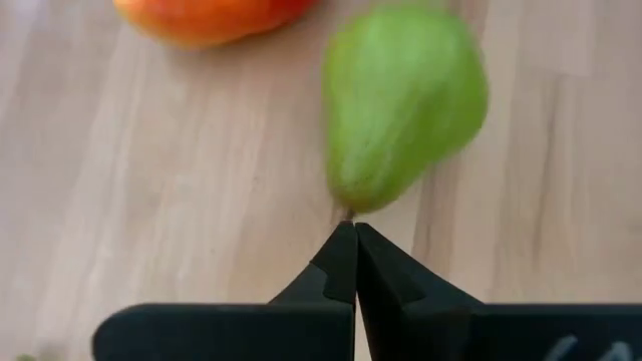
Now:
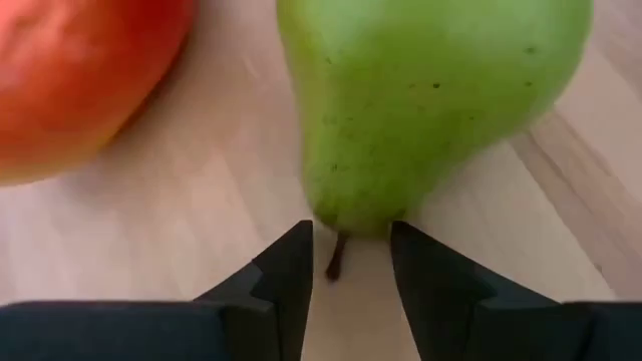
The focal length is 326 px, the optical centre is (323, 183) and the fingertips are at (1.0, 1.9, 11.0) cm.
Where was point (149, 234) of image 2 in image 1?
[198, 112]
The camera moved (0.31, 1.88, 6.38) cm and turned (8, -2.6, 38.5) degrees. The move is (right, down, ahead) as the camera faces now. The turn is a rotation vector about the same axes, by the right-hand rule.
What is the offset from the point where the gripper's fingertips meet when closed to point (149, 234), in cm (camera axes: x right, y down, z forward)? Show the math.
Same point in image 1: (198, 112)
Lens distortion: small
Corrected for the turn = (198, 112) rotated by (-8, 2.6, -38.5) degrees = (212, 242)
Parallax in x = 212 - 149 = 63 px
Pixels from centre = 212 - 323 = -111 px
Depth = (focal length · move right - pixels from centre · move ahead) / parallax = (326 · 0.31 - (-111) · 6.38) / 63 = (101.06 - (-708.18)) / 63 = 809.24 / 63 = 12.8 cm
Right of the camera = (x - centre x) · depth / focal length = (149 - 323) · 12.8 / 326 = -6.8 cm
Down from the camera = (y - centre y) · depth / focal length = (234 - 183) · 12.8 / 326 = 2.0 cm
Offset = (right, down, depth) - fingertips = (-6.8, 2.0, 12.8) - (1.0, 1.9, 11.0) = (-7.8, 0.1, 1.8) cm
Between the fingers? no
